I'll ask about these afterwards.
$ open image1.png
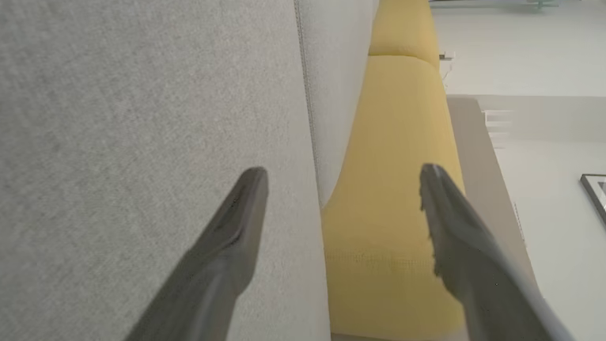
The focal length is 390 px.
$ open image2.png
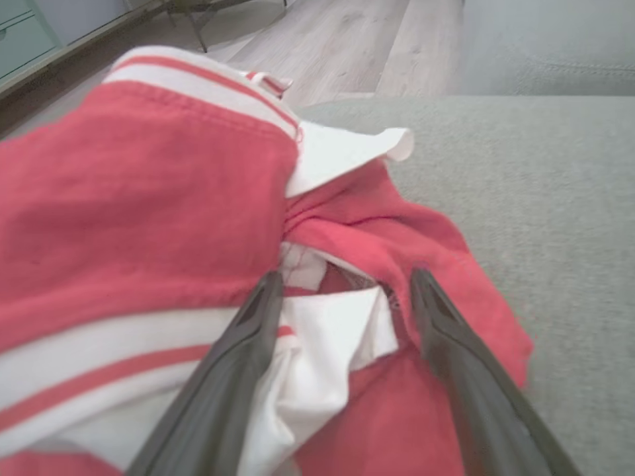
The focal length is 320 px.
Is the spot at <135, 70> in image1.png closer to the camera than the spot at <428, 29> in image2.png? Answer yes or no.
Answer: Yes
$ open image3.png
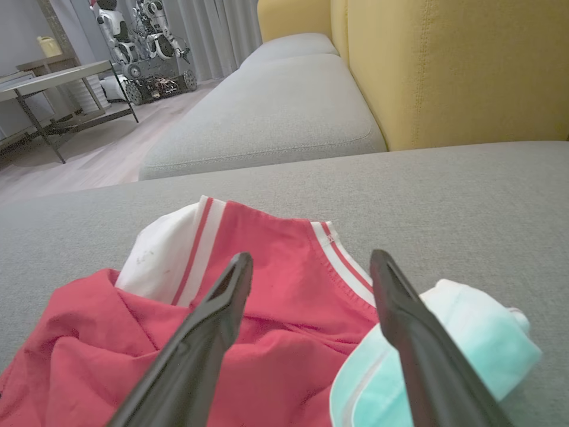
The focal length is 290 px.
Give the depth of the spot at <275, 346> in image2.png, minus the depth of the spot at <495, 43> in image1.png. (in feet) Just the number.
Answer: -7.8
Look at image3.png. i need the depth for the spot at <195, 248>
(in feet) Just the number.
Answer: 0.7
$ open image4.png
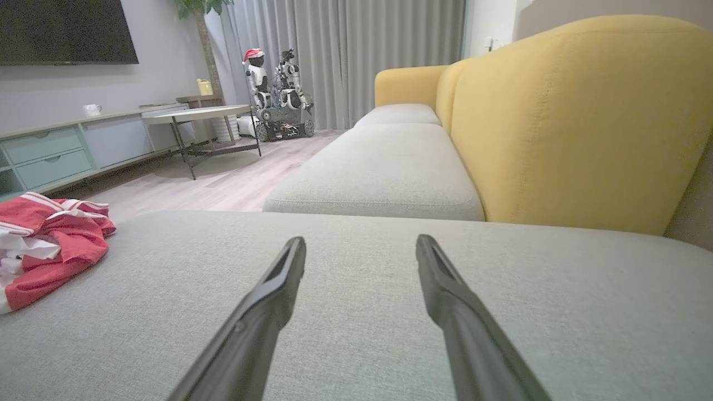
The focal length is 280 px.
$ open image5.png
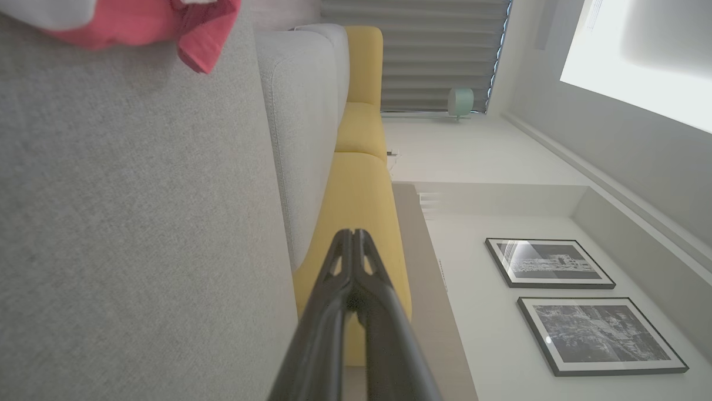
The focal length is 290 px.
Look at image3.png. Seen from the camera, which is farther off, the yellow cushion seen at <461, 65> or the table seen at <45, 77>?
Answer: table
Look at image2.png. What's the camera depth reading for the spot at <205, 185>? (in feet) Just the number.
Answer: 0.3
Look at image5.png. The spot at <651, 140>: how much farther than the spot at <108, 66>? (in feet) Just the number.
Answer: 5.7
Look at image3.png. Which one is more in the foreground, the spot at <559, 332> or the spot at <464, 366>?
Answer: spot at <464, 366>
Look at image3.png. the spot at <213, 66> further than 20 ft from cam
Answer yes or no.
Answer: No
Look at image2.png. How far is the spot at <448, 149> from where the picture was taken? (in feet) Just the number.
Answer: 0.7
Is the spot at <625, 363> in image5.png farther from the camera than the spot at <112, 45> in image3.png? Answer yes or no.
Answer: No
